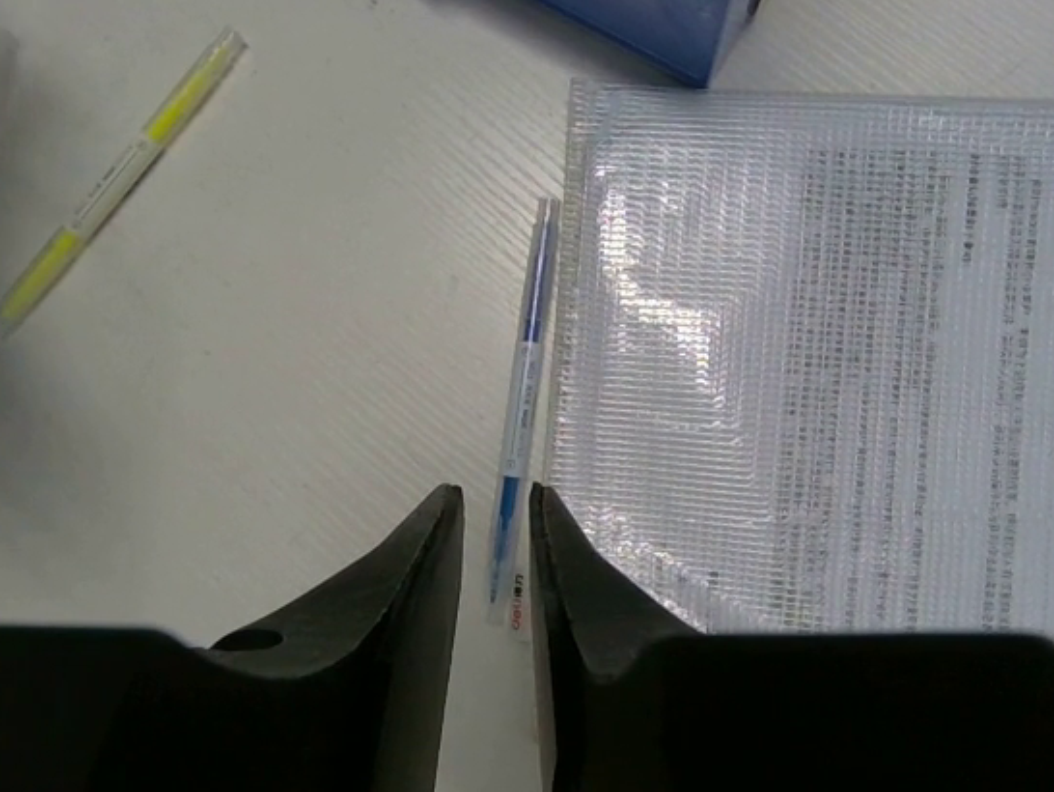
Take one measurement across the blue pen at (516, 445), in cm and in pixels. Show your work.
True size ≈ 15.6 cm
Opposite edges: (493, 623), (550, 200)
Apparent size = sqrt((550 - 493)^2 + (623 - 200)^2) = 427 px
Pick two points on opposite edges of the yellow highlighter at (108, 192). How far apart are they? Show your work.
True size ≈ 14.9 cm
Opposite edges: (3, 322), (238, 35)
Apparent size = sqrt((238 - 3)^2 + (322 - 35)^2) = 371 px
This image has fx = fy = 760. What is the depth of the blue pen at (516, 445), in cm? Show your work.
Distance = focal length * true size / apparent size = 760 * 15.6 / 427 = 27.8 cm
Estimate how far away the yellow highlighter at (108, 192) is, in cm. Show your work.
Distance = focal length * true size / apparent size = 760 * 14.9 / 371 = 30.5 cm
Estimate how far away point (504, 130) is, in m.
0.28
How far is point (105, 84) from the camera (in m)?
0.30
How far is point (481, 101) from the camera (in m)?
0.28
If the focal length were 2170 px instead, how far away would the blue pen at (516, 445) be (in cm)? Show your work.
Distance = focal length * true size / apparent size = 2170 * 15.6 / 427 = 79.3 cm
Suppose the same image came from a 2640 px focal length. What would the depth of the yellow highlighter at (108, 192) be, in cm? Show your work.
Distance = focal length * true size / apparent size = 2640 * 14.9 / 371 = 106.0 cm
